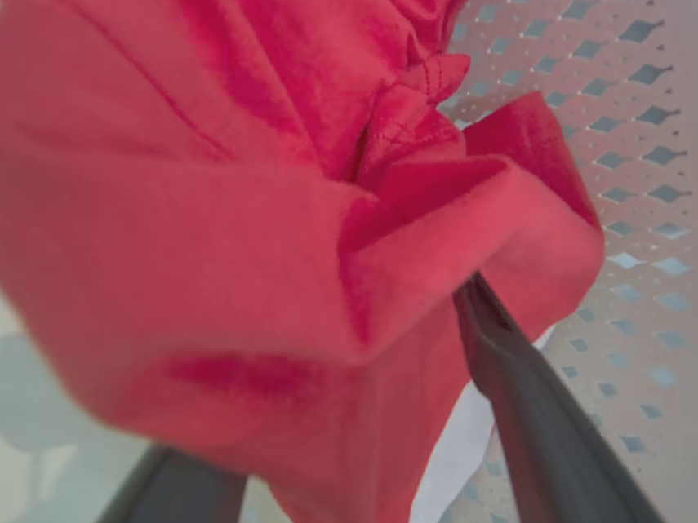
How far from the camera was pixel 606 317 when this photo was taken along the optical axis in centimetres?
14.1

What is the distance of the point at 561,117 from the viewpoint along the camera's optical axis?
5.31 inches

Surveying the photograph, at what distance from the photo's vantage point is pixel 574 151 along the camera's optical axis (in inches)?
5.37

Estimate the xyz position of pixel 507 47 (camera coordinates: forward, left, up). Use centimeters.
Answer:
(13.8, -5.8, 7.9)

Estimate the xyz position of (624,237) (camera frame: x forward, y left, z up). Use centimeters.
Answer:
(13.1, -9.7, 0.8)

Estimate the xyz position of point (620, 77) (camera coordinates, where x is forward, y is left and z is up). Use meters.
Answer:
(0.113, -0.084, 0.057)

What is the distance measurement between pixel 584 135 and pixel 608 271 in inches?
1.99

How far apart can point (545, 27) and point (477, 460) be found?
0.157m

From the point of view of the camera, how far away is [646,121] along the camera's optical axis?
0.112 m

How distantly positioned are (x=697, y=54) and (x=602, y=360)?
105mm

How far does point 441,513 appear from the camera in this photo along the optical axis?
0.139 meters

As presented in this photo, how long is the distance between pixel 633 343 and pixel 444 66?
0.118 meters

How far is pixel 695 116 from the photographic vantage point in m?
0.100

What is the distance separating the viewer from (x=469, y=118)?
16.2cm

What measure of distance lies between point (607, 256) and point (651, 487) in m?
0.076

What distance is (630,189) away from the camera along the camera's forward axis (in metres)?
0.124

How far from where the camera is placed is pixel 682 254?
0.115 meters

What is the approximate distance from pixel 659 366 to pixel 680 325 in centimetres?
1.6
